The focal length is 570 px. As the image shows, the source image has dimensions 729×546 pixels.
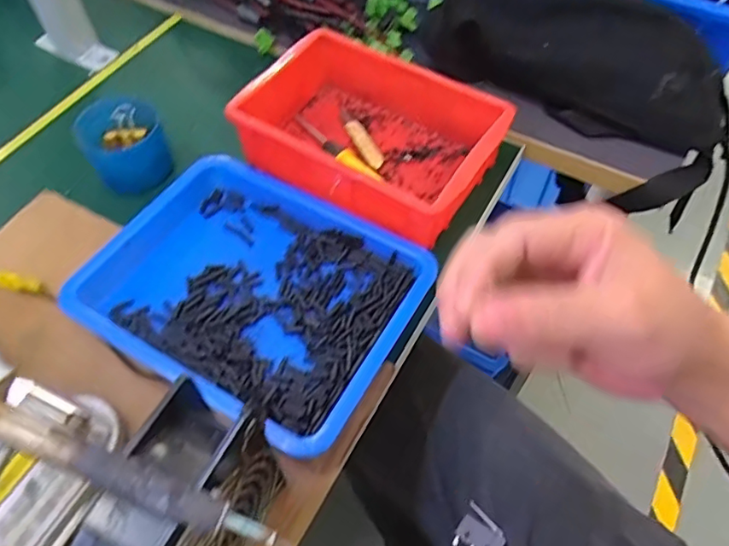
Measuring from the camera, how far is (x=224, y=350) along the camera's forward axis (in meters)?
0.38

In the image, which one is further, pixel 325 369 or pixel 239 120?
pixel 239 120

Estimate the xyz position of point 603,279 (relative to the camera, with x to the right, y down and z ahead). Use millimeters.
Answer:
(103, 3, 245)

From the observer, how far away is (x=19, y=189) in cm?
48.9

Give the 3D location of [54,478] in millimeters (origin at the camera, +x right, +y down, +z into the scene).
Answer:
(-183, 121, 335)

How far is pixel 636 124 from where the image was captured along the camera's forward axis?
49.3cm

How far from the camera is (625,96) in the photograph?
491 mm

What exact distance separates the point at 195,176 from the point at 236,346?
0.15m

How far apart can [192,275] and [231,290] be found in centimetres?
3.6

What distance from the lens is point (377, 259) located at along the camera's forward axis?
42.9 cm

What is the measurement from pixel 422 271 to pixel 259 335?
0.13 meters

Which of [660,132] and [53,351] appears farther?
[660,132]

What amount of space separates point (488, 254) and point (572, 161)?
11.91 inches

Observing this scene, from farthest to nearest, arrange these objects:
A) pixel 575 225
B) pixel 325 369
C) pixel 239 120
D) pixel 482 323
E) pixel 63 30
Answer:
pixel 63 30
pixel 239 120
pixel 325 369
pixel 575 225
pixel 482 323

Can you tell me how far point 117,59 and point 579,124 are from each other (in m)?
0.46

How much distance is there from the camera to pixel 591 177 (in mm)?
502

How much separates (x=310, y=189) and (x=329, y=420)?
0.618 feet

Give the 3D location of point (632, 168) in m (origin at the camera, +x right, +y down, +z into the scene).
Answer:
(0.245, -0.096, 0.522)

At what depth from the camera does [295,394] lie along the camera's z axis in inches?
14.52

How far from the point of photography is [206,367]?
374 millimetres

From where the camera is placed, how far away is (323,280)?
427mm

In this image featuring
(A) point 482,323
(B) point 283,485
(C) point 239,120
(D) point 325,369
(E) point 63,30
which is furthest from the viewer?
(E) point 63,30

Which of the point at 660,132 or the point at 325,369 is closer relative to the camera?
the point at 325,369
